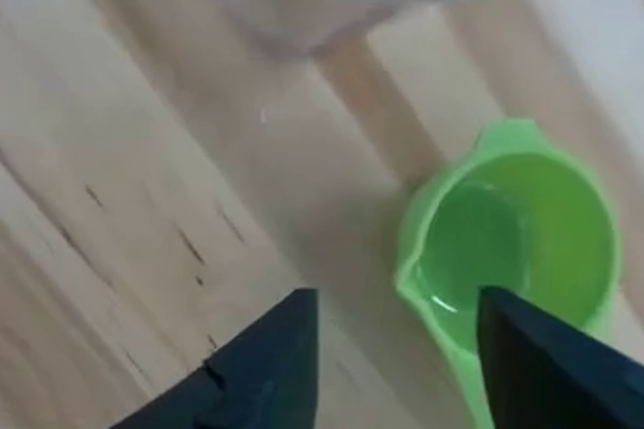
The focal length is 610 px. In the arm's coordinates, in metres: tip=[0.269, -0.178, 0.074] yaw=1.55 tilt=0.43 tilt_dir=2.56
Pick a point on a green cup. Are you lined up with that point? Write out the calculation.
Green cup: pixel (514, 252)
Going straight down, the gripper lands at: (316, 265)
Offset right in the image ≈ 0.070 m
Offset up in the image ≈ 0.003 m
Image right, in the arm's axes = (cos(yaw), sin(yaw)) = (cos(1.55), sin(1.55)) = (0.021, 1.000)
Image up, in the arm's axes = (-sin(yaw), cos(yaw)) = (-1.000, 0.021)
Move = offset right × image right + offset up × image up = 0.070 × (0.021, 1.000) + 0.003 × (-1.000, 0.021) = (-0.002, 0.070) m
Target = tip + move = (0.269, -0.178) + (-0.002, 0.070) = (0.267, -0.108) m
Length of the move = √((-0.002)² + 0.070²) = 0.070 m
Lined up (within 0.02 m)? 0.070 ≥ 0.02, so no
